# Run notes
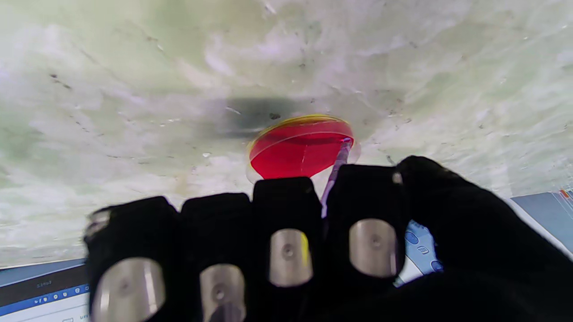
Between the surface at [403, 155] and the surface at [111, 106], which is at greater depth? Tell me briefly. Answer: The more distant is the surface at [403, 155].
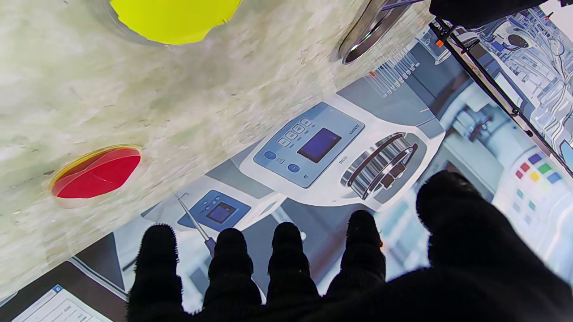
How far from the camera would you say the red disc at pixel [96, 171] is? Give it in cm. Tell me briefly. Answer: It's about 22.2 centimetres away.
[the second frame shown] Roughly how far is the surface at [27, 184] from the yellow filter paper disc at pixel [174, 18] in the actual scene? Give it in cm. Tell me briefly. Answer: I'd say 17.9 centimetres.
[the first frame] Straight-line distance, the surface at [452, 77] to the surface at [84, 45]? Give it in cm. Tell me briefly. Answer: Estimated: 18.6 centimetres.
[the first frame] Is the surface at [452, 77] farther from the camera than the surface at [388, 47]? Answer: Yes
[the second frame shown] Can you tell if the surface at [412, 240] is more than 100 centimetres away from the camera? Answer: No
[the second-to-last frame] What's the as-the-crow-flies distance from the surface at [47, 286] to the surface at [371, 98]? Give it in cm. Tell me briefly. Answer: That's roughly 54.5 centimetres.
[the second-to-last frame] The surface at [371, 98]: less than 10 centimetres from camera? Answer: No
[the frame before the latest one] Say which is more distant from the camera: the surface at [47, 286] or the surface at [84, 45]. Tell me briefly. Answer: The surface at [47, 286] is farther.
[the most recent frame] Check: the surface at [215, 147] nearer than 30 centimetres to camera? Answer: No
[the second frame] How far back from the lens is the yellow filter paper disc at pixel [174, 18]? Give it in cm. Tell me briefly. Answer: It's 14.3 centimetres away.
